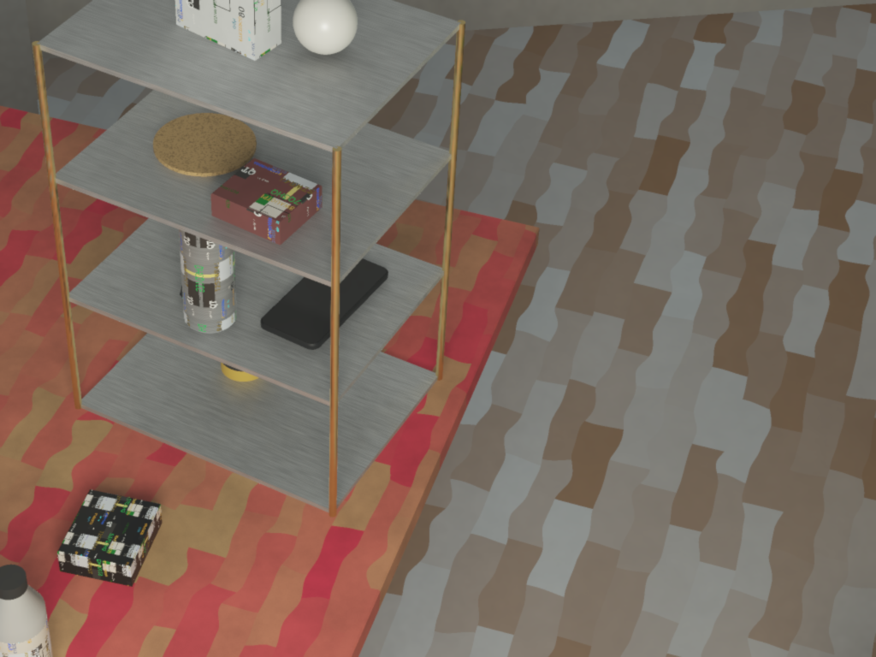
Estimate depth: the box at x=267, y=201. Approx. 1.72m
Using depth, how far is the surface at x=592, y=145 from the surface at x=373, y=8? Approx. 1.97m
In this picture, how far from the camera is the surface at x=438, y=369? Approx. 2.03m
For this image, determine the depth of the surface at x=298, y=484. Approx. 1.90m
